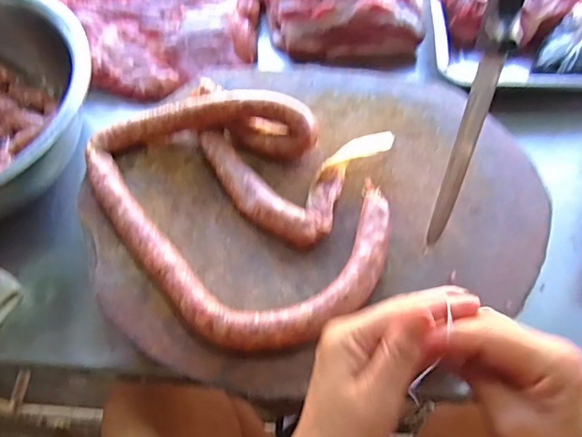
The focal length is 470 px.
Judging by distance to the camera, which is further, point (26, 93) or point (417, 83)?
point (26, 93)

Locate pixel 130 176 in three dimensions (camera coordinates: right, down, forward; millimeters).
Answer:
(-169, -43, 506)

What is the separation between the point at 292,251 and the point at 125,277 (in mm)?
160

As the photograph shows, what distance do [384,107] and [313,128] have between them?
11.3 cm

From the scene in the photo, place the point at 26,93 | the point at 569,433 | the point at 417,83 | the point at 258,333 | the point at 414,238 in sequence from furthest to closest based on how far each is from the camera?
1. the point at 26,93
2. the point at 417,83
3. the point at 414,238
4. the point at 258,333
5. the point at 569,433

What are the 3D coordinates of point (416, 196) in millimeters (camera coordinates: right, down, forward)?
(130, -22, 493)

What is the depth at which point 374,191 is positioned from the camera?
1.555 ft

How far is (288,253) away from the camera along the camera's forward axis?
0.46 metres

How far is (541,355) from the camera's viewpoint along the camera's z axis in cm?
24.6

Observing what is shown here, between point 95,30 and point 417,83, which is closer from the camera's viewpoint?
point 417,83

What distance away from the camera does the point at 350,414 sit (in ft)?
0.81

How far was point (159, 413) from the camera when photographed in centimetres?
50.4

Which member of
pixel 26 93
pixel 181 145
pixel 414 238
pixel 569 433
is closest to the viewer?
pixel 569 433

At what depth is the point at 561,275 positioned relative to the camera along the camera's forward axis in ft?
1.76

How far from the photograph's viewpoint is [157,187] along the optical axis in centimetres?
50.1

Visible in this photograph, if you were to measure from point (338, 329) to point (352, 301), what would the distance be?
12.3 cm

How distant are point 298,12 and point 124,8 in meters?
0.26

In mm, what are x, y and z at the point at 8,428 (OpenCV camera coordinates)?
(-652, 487, 1080)

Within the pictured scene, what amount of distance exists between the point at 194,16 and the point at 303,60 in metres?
0.17

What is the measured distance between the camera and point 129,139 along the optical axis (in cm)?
51.1

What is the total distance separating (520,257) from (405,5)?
427 mm

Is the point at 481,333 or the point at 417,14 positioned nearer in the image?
the point at 481,333

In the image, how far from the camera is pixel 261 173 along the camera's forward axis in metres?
0.52
